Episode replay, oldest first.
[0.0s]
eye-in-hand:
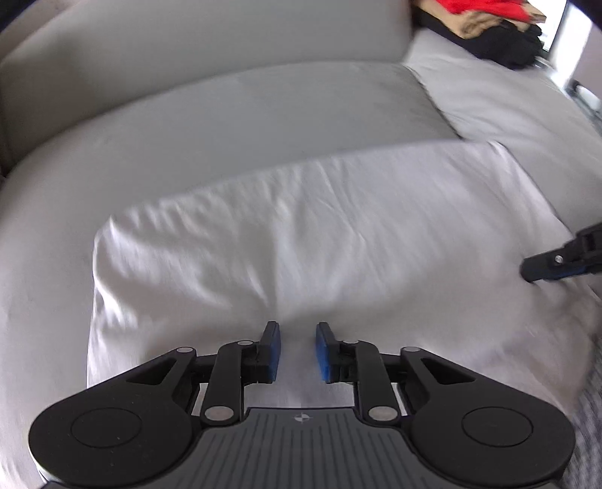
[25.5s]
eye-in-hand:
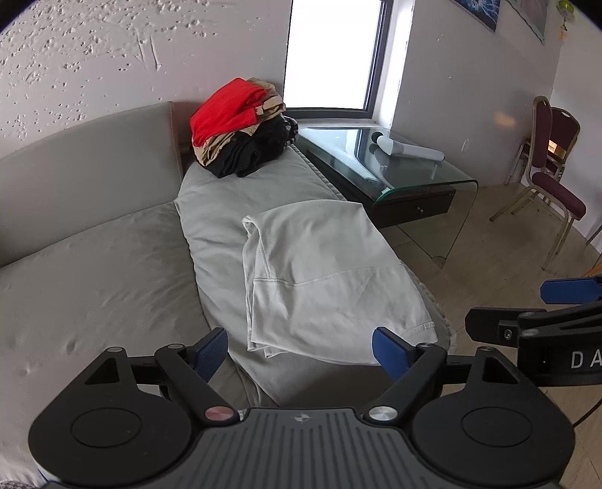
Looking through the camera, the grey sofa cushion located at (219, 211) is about 0.521 m away.
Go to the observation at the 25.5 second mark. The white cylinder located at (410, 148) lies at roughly 0.788 m from the camera.
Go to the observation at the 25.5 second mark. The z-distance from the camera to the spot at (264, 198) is 0.520 m.
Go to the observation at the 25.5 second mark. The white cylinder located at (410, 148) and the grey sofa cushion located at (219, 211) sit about 0.628 m from each other.
